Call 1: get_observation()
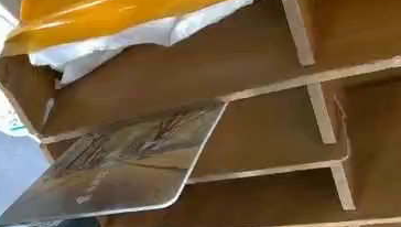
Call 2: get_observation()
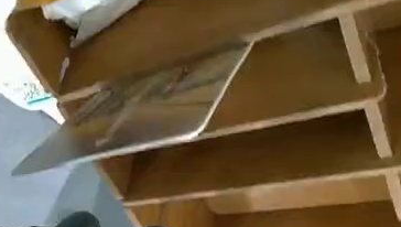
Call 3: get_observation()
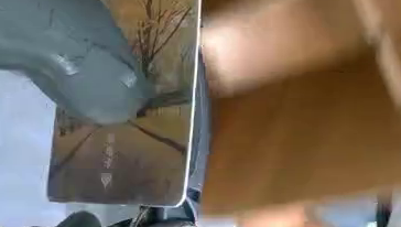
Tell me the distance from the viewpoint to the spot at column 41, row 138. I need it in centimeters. 225cm.
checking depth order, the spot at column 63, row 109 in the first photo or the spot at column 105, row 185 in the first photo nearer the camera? The spot at column 105, row 185 in the first photo.
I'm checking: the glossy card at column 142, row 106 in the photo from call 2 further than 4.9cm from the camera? Yes.
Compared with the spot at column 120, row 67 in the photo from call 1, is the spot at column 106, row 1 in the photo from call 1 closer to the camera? Yes.
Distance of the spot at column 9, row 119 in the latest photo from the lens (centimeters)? 207cm.
